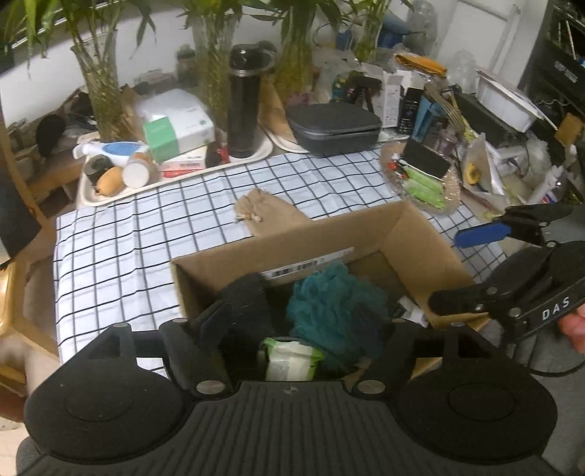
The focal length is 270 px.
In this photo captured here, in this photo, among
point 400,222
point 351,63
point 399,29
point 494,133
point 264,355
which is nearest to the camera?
point 264,355

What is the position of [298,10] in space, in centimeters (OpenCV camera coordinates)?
(1.8, -55.7, 47.1)

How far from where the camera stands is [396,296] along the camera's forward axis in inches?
12.76

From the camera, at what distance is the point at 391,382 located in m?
0.061

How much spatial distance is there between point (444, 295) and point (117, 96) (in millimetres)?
676

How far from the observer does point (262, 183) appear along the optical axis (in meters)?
0.516

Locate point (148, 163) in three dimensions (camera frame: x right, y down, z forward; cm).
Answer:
(-27.2, -15.4, 45.3)

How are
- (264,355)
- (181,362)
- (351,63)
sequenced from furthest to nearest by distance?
(351,63), (264,355), (181,362)

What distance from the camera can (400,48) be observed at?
76.3cm

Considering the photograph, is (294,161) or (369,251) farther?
(294,161)

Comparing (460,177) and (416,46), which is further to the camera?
(416,46)

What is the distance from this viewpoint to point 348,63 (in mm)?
645

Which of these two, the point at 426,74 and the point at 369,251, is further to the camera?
the point at 426,74

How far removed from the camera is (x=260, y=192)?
0.469 meters

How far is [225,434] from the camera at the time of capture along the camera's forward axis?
1.74 inches

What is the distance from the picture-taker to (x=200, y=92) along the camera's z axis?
0.542m

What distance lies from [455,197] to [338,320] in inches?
19.47

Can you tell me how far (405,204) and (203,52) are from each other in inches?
20.02

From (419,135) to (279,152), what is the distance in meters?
0.407

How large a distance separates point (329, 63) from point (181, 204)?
589mm

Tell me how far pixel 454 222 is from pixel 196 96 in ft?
2.146

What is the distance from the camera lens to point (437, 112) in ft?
1.867

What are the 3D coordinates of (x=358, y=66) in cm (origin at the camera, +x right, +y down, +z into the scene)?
(19.4, -50.4, 63.7)
